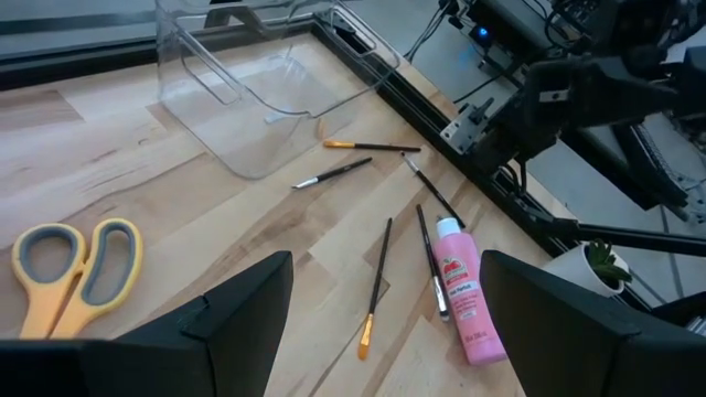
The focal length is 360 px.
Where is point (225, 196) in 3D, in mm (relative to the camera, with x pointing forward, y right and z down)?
(343, -125, -5)

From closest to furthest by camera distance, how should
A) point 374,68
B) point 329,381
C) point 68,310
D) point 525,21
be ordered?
point 68,310, point 329,381, point 374,68, point 525,21

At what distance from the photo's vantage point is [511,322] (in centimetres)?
9.0

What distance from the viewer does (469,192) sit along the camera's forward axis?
1.828 feet

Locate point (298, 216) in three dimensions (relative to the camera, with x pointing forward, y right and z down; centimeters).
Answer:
(37.1, -6.0, 1.5)

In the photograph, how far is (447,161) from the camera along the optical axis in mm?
577

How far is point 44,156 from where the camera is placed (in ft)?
0.926

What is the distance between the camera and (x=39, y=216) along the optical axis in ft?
0.842

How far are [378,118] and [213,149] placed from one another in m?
0.271

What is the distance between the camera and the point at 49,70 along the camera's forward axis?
1.027ft

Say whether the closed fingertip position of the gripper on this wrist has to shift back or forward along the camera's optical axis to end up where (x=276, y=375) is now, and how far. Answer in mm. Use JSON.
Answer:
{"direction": "forward", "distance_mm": 164}

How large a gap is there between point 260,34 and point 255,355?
20.07 inches

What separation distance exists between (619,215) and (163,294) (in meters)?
3.152

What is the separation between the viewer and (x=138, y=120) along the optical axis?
1.123 feet

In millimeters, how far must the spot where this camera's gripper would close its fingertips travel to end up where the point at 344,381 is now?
228

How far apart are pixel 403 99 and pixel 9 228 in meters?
0.505

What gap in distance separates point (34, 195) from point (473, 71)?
354.7cm

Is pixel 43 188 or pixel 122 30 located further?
pixel 122 30

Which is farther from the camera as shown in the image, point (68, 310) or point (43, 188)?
point (43, 188)

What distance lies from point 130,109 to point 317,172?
198mm

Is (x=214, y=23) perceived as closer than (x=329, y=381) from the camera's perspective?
No

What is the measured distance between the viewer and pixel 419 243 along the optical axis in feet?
1.436

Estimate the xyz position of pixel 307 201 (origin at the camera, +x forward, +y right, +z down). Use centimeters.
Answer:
(38.9, -5.3, -0.1)

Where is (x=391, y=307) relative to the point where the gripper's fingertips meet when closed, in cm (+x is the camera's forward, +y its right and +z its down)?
(25.3, 2.5, 8.7)

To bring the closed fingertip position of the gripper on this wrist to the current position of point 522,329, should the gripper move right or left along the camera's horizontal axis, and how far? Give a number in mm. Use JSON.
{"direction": "right", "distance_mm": 30}

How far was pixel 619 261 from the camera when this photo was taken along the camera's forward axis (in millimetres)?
488

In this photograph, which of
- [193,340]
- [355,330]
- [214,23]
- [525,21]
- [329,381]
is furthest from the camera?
[525,21]
